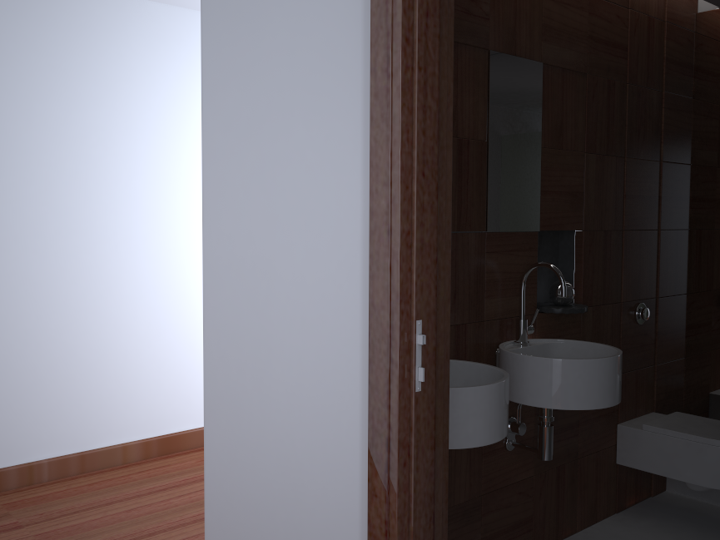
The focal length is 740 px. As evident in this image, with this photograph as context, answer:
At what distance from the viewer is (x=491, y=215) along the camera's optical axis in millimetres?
2630

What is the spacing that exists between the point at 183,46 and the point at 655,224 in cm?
262

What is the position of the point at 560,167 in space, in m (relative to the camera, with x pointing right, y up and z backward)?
(0.79, 0.40, -2.91)

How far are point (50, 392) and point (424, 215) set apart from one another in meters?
2.90

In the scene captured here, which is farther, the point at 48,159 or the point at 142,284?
the point at 142,284

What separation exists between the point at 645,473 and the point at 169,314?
2.56 metres

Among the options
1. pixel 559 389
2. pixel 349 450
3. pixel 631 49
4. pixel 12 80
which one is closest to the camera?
pixel 349 450

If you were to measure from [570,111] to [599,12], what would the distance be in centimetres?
46

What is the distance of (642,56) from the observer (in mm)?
3275

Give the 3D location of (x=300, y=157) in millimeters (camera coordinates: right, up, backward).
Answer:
(-134, 254, -1663)

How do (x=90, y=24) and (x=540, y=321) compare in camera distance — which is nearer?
(x=540, y=321)

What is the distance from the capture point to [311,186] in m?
1.64

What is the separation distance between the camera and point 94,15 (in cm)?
370

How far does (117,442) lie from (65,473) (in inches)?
12.1

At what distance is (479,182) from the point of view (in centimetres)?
258

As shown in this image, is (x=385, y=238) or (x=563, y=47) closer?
(x=385, y=238)

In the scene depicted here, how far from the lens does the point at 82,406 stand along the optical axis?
378 cm

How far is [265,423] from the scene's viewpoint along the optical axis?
5.94 ft

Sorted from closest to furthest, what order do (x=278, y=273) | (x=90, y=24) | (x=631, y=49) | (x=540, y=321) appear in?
(x=278, y=273)
(x=540, y=321)
(x=631, y=49)
(x=90, y=24)

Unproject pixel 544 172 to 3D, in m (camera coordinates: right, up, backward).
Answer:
(0.71, 0.37, -2.84)

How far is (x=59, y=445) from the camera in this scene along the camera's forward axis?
3.71 metres

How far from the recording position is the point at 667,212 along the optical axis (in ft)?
11.4

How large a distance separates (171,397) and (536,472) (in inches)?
83.4
